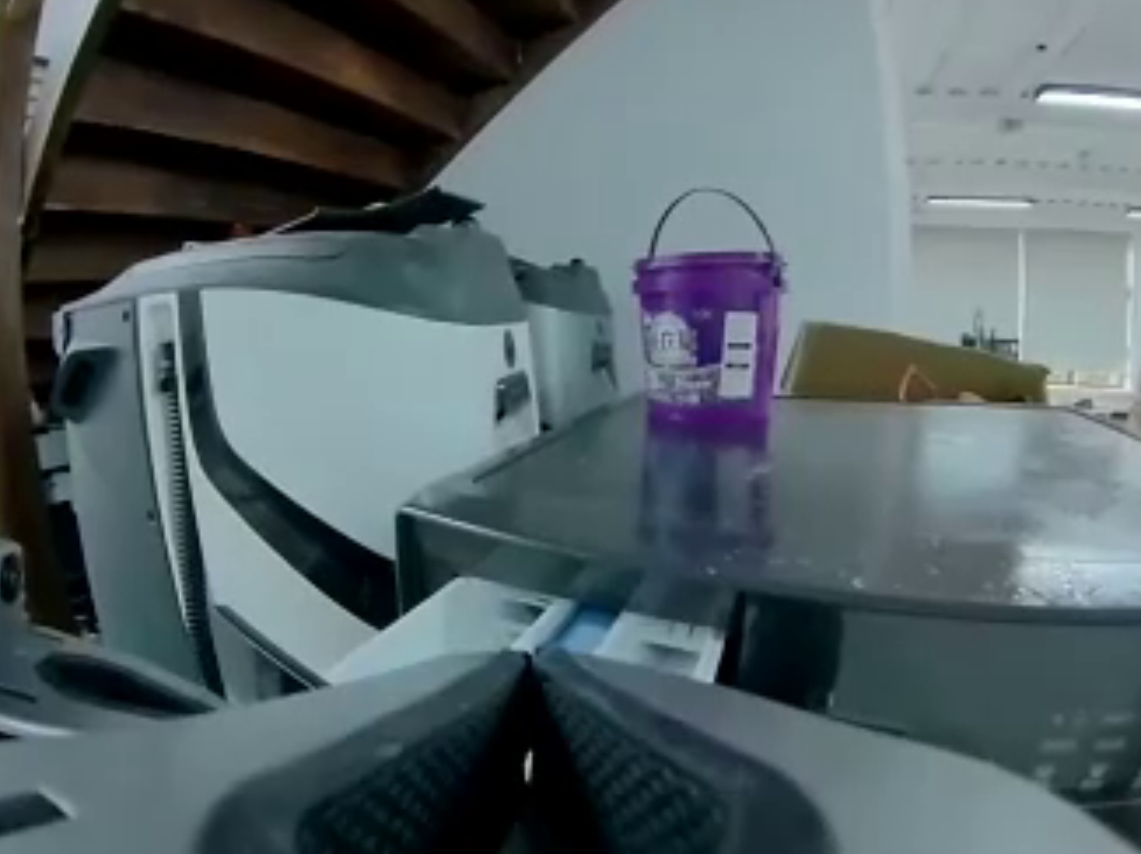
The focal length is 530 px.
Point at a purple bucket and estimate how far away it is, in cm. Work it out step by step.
Position in the image: (708, 306)
Edge pixels: (642, 305), (775, 316)
Apparent size = √((775 - 642)² + (316 - 305)²) = 133 px
Physical size ≈ 13.2 cm
Depth = focal length × physical size / apparent size = 530 × 13.2 / 133 = 52.6 cm
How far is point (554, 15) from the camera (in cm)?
144.6
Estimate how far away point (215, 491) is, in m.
0.533
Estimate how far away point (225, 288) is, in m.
0.509
